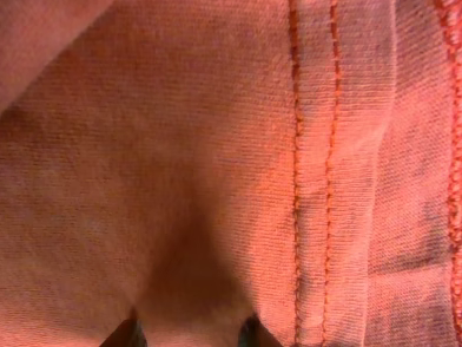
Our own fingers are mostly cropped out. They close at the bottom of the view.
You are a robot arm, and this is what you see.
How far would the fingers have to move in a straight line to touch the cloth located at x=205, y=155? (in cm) About 4.8 cm
